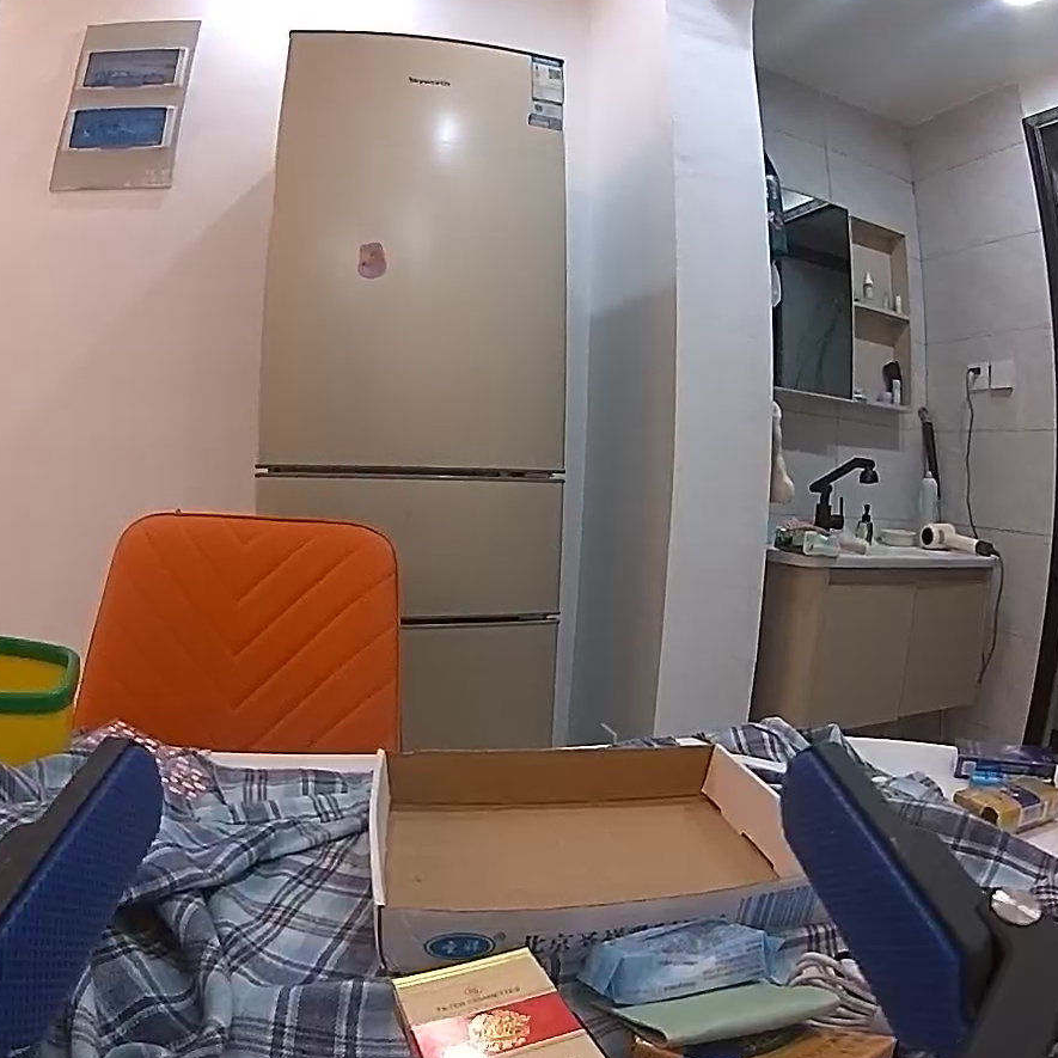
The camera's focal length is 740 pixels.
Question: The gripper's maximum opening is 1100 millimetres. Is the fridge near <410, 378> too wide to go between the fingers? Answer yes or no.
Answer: No.

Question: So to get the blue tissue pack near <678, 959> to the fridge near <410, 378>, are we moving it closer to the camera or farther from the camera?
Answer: farther

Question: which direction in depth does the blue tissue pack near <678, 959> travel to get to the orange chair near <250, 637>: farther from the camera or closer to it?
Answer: farther

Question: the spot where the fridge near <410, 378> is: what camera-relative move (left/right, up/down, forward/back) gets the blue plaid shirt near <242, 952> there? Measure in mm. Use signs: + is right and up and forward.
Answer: +12, +446, +907

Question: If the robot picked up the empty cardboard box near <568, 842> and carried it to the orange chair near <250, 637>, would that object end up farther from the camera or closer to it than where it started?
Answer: farther

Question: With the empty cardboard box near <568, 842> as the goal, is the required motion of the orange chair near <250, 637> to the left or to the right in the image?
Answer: right

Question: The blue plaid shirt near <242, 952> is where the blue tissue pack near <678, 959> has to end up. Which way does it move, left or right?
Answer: left

